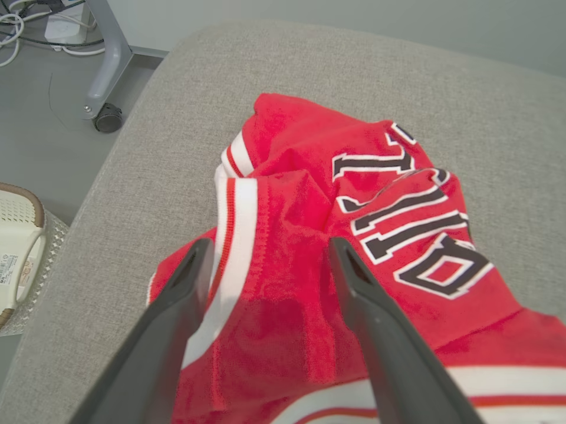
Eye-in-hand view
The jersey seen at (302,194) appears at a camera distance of 13 cm.
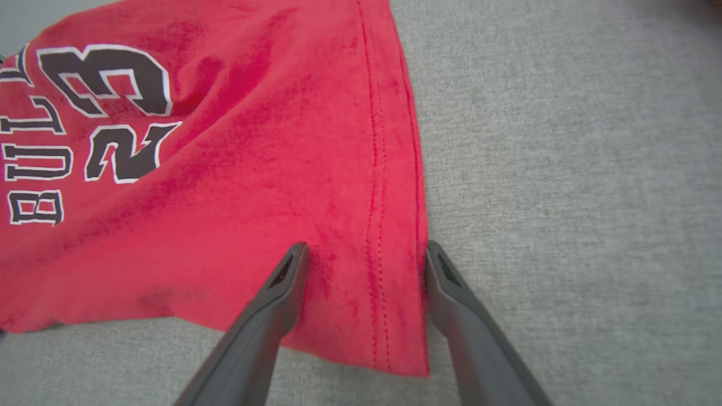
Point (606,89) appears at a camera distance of 10 cm.
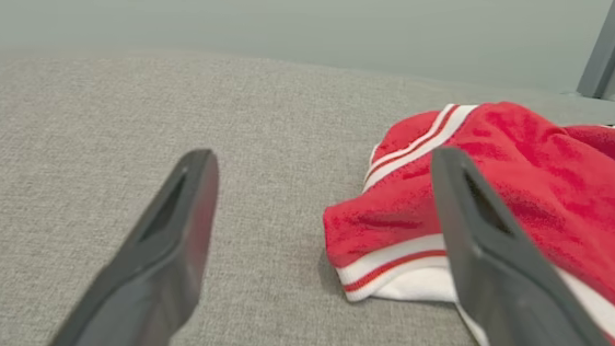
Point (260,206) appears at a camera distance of 26 cm.
